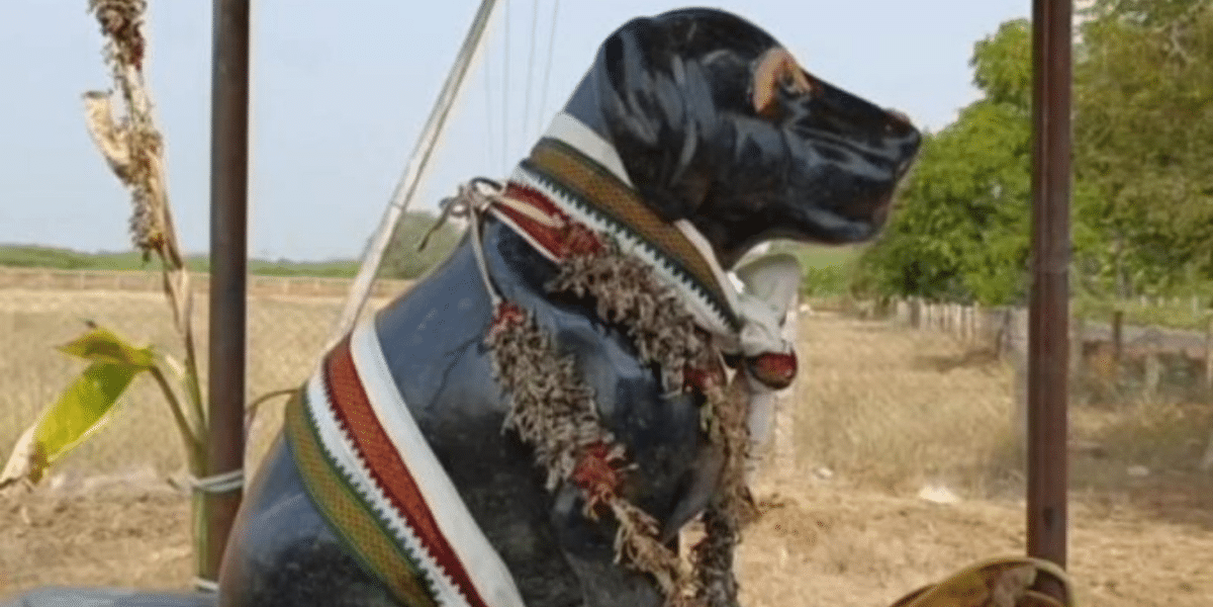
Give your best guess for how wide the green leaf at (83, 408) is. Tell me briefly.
My estimate is 0.06 m.
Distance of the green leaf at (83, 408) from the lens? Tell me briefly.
Somewhere near 3.00 m.
